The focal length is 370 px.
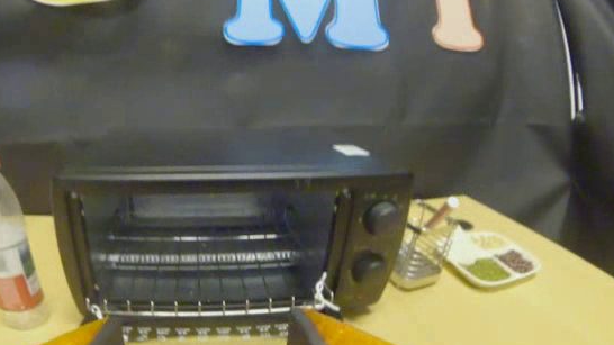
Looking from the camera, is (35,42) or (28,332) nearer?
(28,332)

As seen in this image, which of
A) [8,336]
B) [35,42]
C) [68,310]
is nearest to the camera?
[8,336]

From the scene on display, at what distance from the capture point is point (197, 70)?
608 millimetres

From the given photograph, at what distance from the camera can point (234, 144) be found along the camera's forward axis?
45.9cm

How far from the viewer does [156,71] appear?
58.1 centimetres

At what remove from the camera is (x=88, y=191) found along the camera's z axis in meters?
0.28

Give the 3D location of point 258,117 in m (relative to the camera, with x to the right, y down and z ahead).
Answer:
(-0.091, -0.118, 0.671)

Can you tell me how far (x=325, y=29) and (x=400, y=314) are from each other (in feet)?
1.91

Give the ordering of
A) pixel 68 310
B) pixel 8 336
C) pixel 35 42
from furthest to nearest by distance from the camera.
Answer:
pixel 35 42 > pixel 68 310 > pixel 8 336

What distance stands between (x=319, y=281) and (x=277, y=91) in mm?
429

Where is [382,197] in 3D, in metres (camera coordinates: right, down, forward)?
(0.078, 0.028, 0.361)

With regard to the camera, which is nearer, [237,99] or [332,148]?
[332,148]

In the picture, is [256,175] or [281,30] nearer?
[256,175]

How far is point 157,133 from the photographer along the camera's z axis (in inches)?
24.04

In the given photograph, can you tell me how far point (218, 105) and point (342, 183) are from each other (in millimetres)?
385

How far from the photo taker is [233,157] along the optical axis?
1.249 ft

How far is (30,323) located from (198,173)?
28.6 cm

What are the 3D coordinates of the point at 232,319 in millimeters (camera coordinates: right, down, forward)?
(-67, 174, 339)

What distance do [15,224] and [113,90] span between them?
0.38 m

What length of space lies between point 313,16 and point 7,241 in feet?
2.20

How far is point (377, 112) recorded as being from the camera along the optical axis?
75.4 centimetres

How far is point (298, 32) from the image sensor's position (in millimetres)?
657

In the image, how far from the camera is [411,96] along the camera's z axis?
0.78 m
